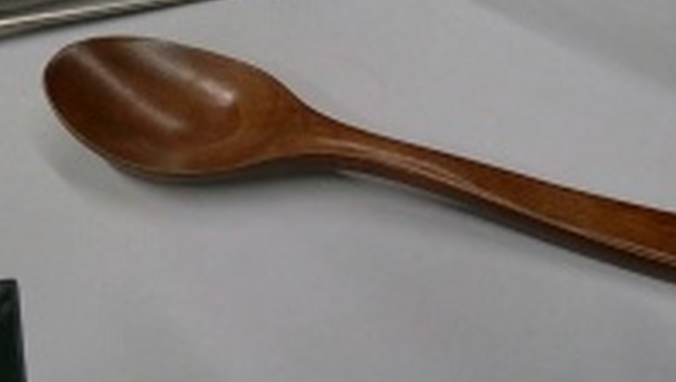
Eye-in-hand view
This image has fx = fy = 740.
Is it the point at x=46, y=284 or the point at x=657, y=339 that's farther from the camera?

The point at x=46, y=284

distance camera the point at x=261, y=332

14.3 cm

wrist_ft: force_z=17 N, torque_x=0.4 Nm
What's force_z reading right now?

17 N

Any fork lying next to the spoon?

No, there's no fork visible.

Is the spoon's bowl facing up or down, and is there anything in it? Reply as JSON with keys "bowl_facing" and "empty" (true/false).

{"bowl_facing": "up", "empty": true}

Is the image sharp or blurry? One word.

Blurry

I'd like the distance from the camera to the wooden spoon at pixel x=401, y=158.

16.0 cm

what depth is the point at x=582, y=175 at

16.3 cm

